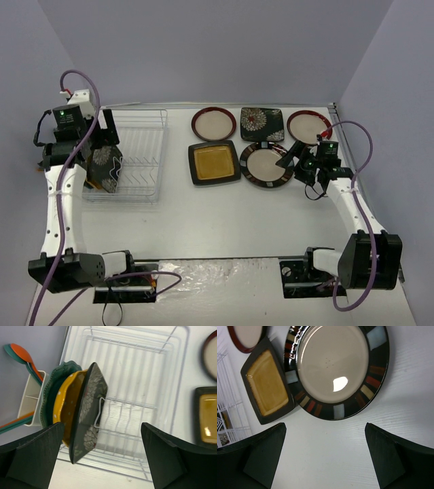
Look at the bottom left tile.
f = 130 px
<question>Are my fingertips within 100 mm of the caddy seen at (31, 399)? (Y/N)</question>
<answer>N</answer>
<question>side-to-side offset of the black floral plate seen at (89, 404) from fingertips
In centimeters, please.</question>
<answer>Left by 3.2 cm</answer>
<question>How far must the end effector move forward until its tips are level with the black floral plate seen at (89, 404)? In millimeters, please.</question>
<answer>Approximately 97 mm</answer>
